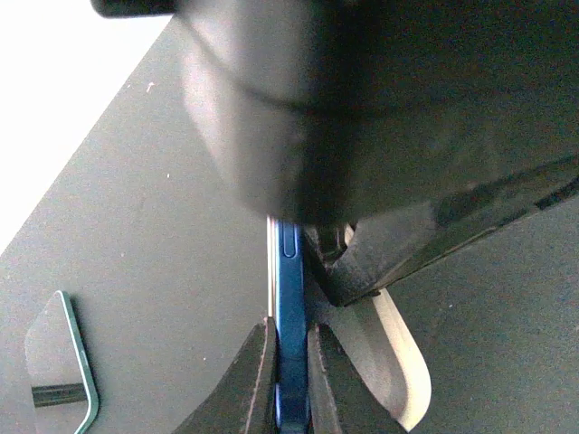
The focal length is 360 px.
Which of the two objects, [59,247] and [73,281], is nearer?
[73,281]

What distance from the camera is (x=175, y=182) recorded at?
323 millimetres

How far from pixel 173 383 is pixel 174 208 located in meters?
0.14

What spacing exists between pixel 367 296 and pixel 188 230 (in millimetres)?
222

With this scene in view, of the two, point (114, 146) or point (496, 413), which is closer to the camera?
point (496, 413)

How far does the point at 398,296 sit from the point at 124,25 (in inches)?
18.59

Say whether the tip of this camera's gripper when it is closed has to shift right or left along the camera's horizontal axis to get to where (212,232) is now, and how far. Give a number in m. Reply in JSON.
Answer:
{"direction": "left", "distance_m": 0.060}

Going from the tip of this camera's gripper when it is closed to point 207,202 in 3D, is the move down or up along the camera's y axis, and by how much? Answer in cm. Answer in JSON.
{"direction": "up", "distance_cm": 4.6}

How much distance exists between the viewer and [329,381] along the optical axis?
2.53 inches

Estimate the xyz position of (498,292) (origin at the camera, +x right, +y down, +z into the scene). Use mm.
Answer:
(89, 31, 151)

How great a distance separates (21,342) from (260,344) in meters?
0.44

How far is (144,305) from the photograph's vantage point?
287 mm

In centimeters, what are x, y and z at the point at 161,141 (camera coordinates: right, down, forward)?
(-13.2, -8.0, 36.3)

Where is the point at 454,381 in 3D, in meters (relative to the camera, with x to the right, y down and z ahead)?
(0.069, 0.068, 0.149)

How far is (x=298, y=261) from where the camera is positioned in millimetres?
96

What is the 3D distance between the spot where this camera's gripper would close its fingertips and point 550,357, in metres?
0.11

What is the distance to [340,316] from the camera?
18.6 cm

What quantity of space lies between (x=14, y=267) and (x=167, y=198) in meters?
0.32

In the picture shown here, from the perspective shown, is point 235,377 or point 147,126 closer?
point 235,377

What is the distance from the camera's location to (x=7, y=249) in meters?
0.52

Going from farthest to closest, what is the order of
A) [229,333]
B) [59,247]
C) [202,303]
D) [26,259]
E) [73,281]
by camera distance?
[26,259]
[59,247]
[73,281]
[202,303]
[229,333]

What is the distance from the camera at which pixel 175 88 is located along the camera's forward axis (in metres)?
0.38

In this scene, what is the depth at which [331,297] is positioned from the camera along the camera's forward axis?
0.334 ft

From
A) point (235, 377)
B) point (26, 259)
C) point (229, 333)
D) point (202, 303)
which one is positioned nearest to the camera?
point (235, 377)

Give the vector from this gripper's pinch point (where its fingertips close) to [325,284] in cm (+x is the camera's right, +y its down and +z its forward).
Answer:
(0.9, -1.5, 0.6)

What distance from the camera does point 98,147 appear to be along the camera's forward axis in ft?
1.49

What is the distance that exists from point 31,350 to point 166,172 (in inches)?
9.00
